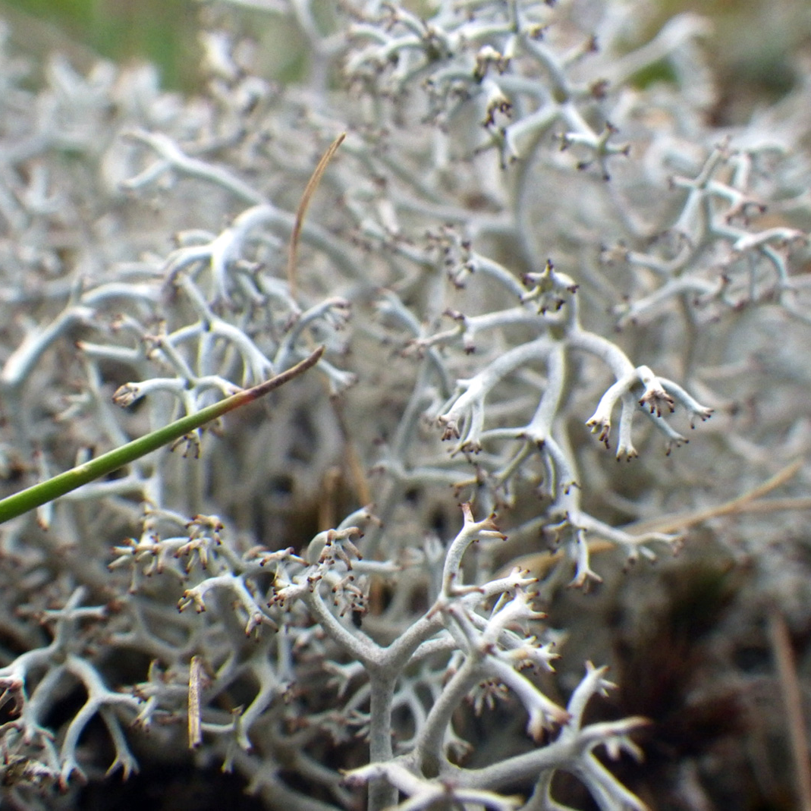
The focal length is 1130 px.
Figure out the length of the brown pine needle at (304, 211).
The overall length of the brown pine needle at (304, 211) works out to 1.2 cm.
